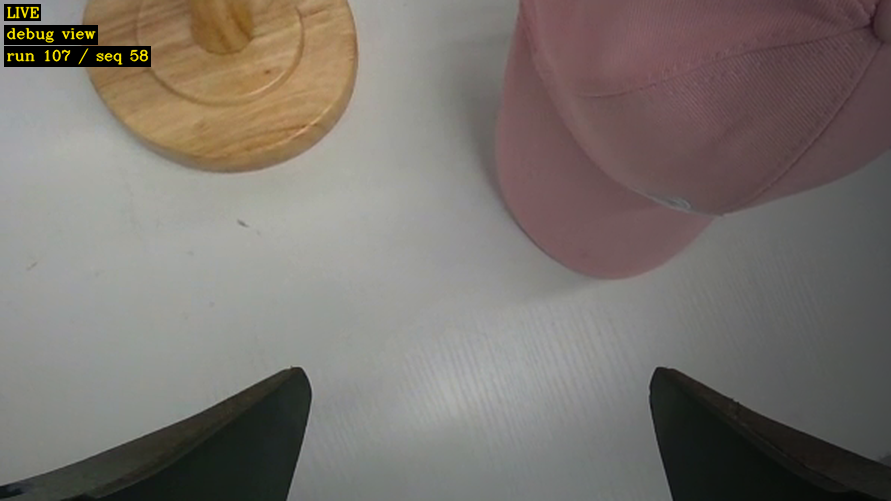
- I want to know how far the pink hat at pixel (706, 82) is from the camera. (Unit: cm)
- The depth of the pink hat at pixel (706, 82) is 19.1cm.
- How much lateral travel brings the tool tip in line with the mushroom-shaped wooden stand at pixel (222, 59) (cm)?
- Seen from the wrist camera, the mushroom-shaped wooden stand at pixel (222, 59) is offset from the fingertips by 14.8cm to the left.
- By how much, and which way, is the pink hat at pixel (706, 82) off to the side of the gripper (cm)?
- The arm's lateral step to align the jaws with the pink hat at pixel (706, 82) is 7.4cm to the right.
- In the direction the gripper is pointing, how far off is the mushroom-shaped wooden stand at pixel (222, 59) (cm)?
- The remaining forward travel before the fingers are even with the mushroom-shaped wooden stand at pixel (222, 59) is 24.2cm.
